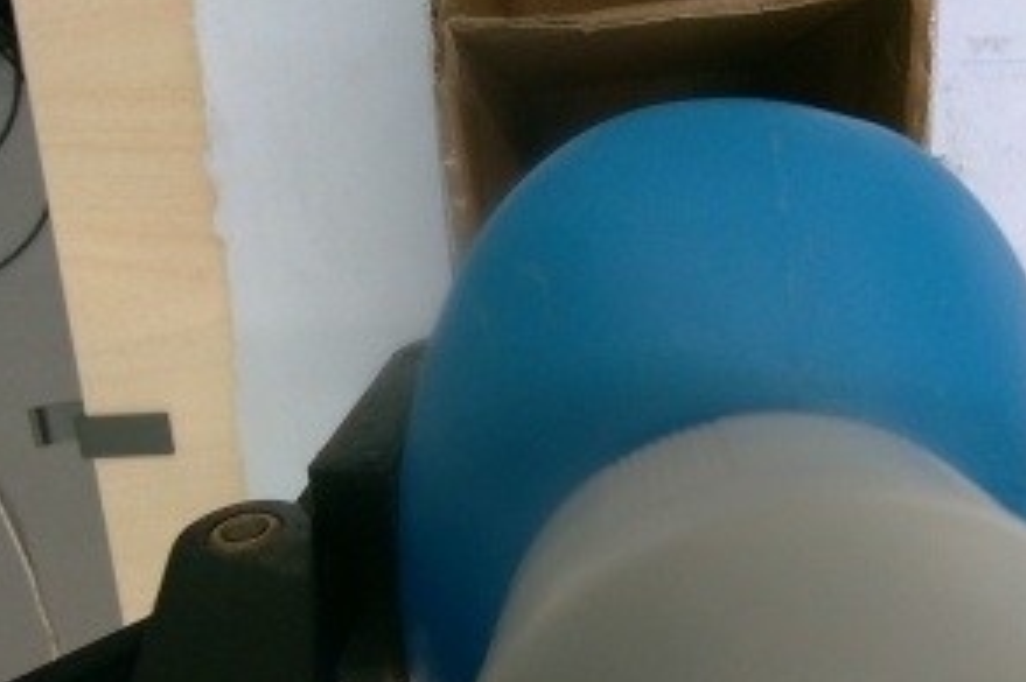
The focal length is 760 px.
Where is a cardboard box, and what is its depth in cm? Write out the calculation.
Pixel: (793, 15)
Edges: (440, 82), (925, 47)
Apparent span = √((925 − 440)² + (82 − 47)²) = 486 px
Real span ≈ 9.8 cm
Distance from the camera = focal length × real span ÷ apparent span = 760 × 9.8 ÷ 486 = 15.3 cm
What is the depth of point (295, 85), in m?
0.319
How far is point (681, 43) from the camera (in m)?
0.193
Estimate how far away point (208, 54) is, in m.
0.318
